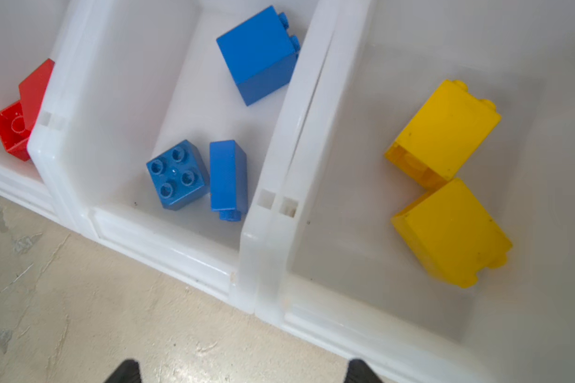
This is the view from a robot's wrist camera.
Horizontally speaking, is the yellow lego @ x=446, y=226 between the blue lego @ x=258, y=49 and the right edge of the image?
yes

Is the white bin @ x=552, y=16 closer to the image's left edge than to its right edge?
no

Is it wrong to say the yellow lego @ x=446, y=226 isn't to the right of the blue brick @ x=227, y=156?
yes

